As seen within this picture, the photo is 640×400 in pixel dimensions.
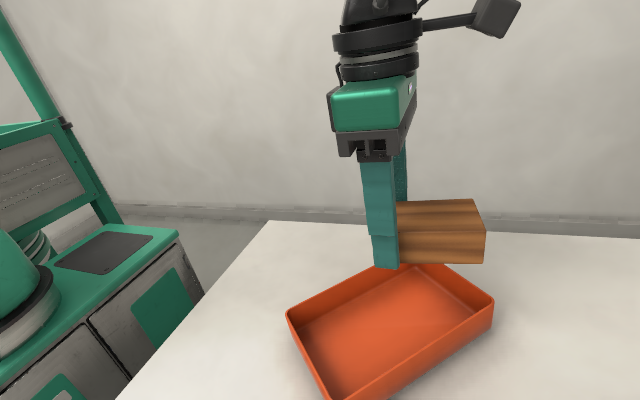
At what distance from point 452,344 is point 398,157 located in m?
0.217

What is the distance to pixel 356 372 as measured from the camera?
35.9cm

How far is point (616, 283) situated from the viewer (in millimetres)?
402

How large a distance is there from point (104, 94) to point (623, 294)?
2609mm

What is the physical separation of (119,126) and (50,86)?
59.6 centimetres

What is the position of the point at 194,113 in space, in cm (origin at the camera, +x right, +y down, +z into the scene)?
(-76.3, -52.6, 189.2)

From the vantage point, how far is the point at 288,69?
5.083 ft

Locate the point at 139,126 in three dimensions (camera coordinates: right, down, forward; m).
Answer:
(-1.224, -0.499, 2.110)

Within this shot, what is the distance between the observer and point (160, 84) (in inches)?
73.65

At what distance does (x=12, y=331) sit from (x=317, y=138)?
4.734 feet

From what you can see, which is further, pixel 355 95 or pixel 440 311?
pixel 440 311

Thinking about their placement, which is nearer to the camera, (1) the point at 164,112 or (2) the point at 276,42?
(2) the point at 276,42

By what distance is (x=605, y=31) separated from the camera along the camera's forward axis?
1086 millimetres

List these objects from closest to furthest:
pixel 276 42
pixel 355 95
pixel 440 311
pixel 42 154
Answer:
pixel 355 95 → pixel 440 311 → pixel 42 154 → pixel 276 42

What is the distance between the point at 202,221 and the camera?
7.496ft

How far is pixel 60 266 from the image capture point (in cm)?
54.3

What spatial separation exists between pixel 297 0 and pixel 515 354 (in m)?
1.508

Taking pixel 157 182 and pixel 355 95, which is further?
pixel 157 182

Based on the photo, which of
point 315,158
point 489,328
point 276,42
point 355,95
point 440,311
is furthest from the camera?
point 315,158

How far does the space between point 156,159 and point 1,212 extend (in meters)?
1.829

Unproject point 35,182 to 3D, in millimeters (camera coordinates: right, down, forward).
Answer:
(-521, -32, 569)

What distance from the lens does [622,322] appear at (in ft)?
1.169

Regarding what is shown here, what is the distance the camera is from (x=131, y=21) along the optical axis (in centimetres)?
172.1
